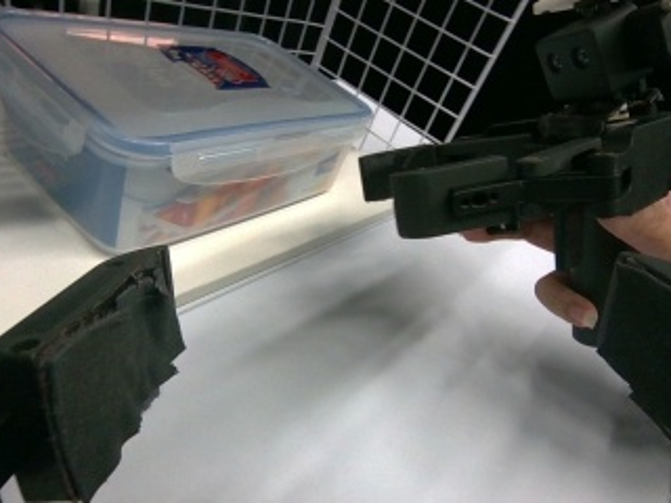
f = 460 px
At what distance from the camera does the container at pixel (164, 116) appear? 8 in
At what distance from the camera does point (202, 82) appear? 9 in
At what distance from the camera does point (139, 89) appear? 8 in
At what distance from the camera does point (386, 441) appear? 8 in
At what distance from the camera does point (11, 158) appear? 10 in
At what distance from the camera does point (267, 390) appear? 8 in
